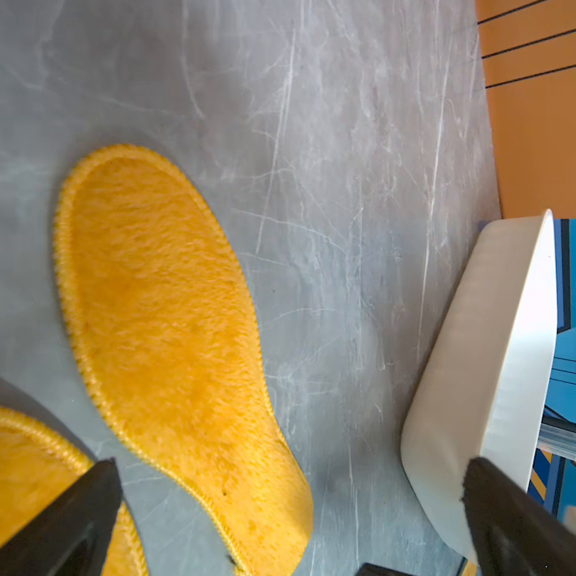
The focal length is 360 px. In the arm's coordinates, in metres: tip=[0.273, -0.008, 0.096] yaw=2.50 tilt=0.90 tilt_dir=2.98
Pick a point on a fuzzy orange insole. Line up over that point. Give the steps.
Fuzzy orange insole: at (154, 293)
Spot straight below the gripper: (155, 397)
Error right in the picture ≈ 0.003 m
Error up in the picture ≈ 0.040 m
Picture right, in the arm's axes = (cos(yaw), sin(yaw)) = (cos(2.50), sin(2.50)) = (-0.801, 0.598)
Picture up, in the arm's axes = (-sin(yaw), cos(yaw)) = (-0.598, -0.801)
Move = error right · picture right + error up · picture up = 0.003 · (-0.801, 0.598) + 0.040 · (-0.598, -0.801) = (-0.026, -0.030) m
New position = tip + move = (0.273, -0.008) + (-0.026, -0.030) = (0.247, -0.038) m
Length of the move = √((-0.026)² + (-0.030)²) = 0.040 m
Lined up before the move (within 0.02 m)? 0.040 ≥ 0.02, so no
